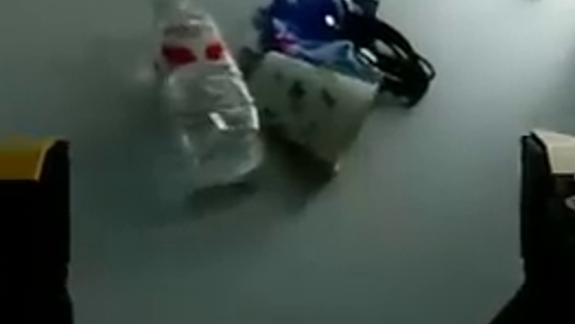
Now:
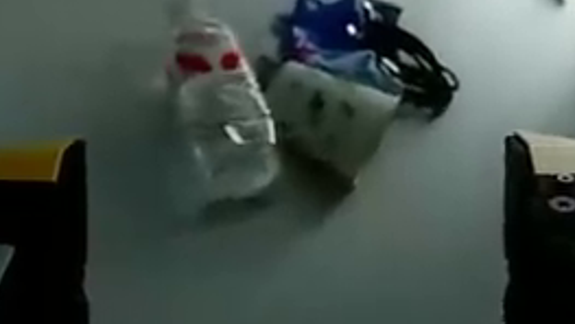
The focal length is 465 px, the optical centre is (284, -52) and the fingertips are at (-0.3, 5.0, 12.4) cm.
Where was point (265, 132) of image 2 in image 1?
[249, 119]
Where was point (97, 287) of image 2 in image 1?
[79, 284]
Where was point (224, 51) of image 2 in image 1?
[208, 42]
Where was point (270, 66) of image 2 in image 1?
[252, 57]
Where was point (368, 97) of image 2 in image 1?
[348, 86]
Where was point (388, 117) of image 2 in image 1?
[367, 105]
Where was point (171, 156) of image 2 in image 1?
[157, 145]
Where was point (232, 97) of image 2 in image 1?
[216, 87]
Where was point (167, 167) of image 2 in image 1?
[153, 155]
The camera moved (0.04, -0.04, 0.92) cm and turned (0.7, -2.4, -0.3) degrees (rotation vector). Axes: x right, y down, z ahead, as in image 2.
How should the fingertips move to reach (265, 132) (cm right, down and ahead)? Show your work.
In image 1: (249, 119)
Lens distortion: small
Without the rotation = (249, 119) rotated by (-0.7, 2.4, 0.3) degrees = (268, 125)
Shift in y = 125 - 132 = -7 px, too small to triangulate
Depth by eye: about 26.8 cm
Right of the camera: about -1.1 cm
Down from the camera: about 11.2 cm
From the fingertips = (right, down, depth) - fingertips = (-1.1, 11.2, 26.8) - (-0.3, 5.0, 12.4) = (-0.8, 6.2, 14.4) cm
Would the fingertips close on that exact spot? no
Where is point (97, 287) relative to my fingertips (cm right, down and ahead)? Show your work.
In image 1: (79, 284)
Lens distortion: too large to triangulate
Depth by eye: about 17.4 cm
Right of the camera: about -9.5 cm
Down from the camera: about 17.1 cm
From the fingertips = (right, down, depth) - fingertips = (-9.5, 17.1, 17.4) - (-0.3, 5.0, 12.4) = (-9.2, 12.1, 5.0) cm
Would the fingertips close on that exact spot? no
